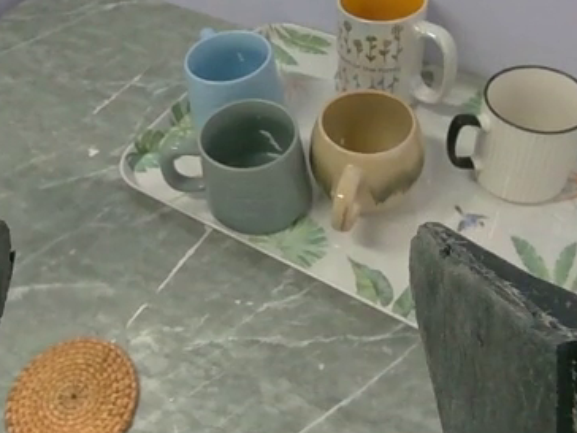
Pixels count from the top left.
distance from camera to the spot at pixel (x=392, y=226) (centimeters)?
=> 64.1 centimetres
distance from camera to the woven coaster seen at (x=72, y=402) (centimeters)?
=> 55.2 centimetres
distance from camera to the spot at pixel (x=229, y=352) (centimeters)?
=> 57.8 centimetres
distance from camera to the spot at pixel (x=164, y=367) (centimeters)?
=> 57.2 centimetres
